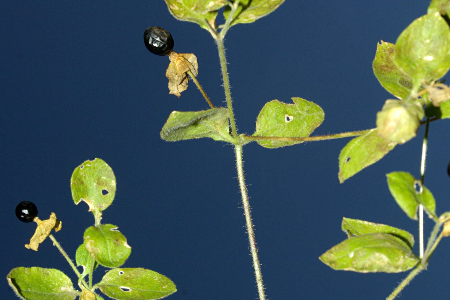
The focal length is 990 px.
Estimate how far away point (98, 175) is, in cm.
27.4
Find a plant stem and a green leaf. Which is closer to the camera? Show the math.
Plant stem: at (258, 271), depth: about 26.6 cm
Green leaf: at (371, 254), depth: about 23.3 cm
Compare the depths: 23.3 < 26.6
Closer: green leaf
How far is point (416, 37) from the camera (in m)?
0.233
